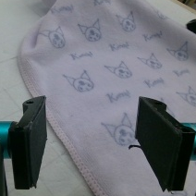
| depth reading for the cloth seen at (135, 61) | 24.4 centimeters. |
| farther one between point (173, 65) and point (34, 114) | Point (173, 65). |
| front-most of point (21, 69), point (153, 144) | Point (153, 144). |
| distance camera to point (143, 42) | 27.0 centimeters. |
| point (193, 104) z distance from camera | 22.6 centimeters. |
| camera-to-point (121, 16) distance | 25.9 centimeters. |
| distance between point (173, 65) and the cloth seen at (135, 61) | 5.6 centimeters. |
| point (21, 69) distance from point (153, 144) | 13.7 centimeters. |
